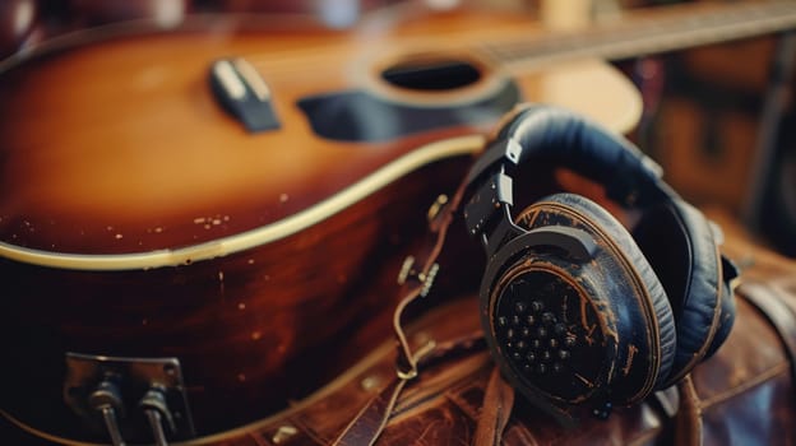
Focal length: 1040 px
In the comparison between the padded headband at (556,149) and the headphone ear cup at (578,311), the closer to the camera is the headphone ear cup.
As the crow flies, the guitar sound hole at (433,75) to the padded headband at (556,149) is 256 mm.
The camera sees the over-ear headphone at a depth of 581 mm.
